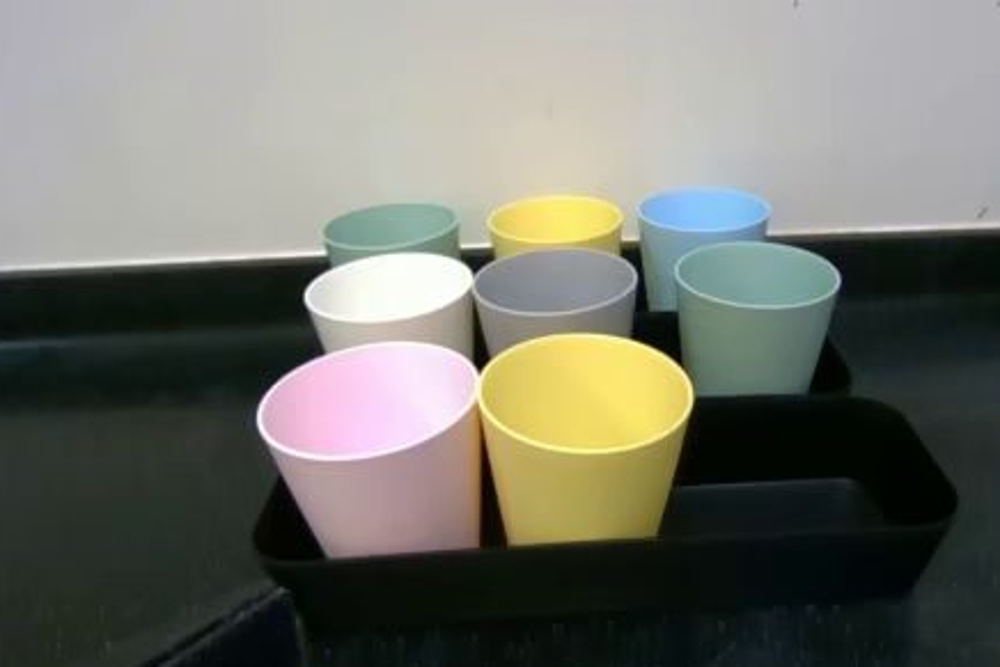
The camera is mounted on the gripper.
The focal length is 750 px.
Query: Does the pink cup located at (368, 413) measure less than 5 cm from side to side?
Result: no
Query: What's the actual width across the yellow cup located at (583, 393)? Use centimetres.
Result: around 6.8 cm
Query: distance from camera to the black tray located at (813, 505)? Use centimetres.
Result: around 35.2 cm
Query: Estimate the camera's range to the yellow cup located at (583, 393). Use centimetres.
Result: around 31.1 cm
